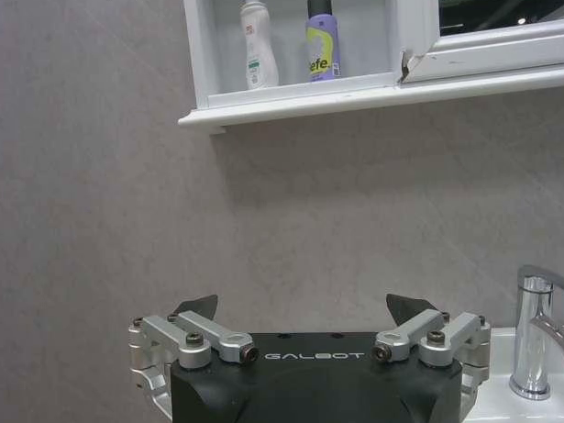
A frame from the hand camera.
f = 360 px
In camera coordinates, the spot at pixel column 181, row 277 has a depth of 0.649 meters.
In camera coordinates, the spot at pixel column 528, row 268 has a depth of 0.495 meters.
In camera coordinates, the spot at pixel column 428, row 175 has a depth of 0.571 meters.
